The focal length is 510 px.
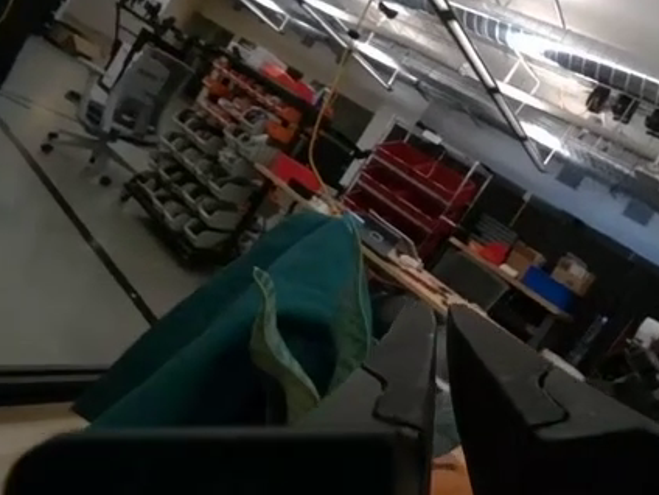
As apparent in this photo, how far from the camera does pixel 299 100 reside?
12.563 feet

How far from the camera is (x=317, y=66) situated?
5.284 metres

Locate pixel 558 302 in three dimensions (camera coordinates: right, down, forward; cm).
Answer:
(200.2, 48.4, 417.4)

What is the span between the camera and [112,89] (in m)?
4.247

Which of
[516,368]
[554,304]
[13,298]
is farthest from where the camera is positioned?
[554,304]

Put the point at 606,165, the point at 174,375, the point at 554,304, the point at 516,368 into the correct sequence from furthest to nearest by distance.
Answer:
1. the point at 606,165
2. the point at 554,304
3. the point at 174,375
4. the point at 516,368

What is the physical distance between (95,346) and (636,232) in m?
4.458

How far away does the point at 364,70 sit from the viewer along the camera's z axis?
17.925 ft

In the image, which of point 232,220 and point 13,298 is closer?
point 13,298

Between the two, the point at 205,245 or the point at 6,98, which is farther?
the point at 6,98

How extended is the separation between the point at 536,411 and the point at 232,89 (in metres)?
4.453

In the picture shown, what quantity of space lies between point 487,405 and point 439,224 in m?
5.088

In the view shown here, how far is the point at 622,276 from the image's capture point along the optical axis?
4296 mm

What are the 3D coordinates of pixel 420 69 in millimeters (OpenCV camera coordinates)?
(970, -1889, 5244)

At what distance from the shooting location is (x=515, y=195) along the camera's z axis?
4.921 metres

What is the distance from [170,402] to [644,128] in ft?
15.736

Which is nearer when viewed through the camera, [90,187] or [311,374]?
[311,374]

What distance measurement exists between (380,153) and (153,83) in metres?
2.261

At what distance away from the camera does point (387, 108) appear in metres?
5.365

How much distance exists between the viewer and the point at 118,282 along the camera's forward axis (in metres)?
2.794

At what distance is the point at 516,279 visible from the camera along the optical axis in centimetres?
435.7

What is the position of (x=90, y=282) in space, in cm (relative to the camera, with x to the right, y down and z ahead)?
(-115.8, 17.2, 263.9)

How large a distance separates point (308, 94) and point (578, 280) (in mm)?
2900
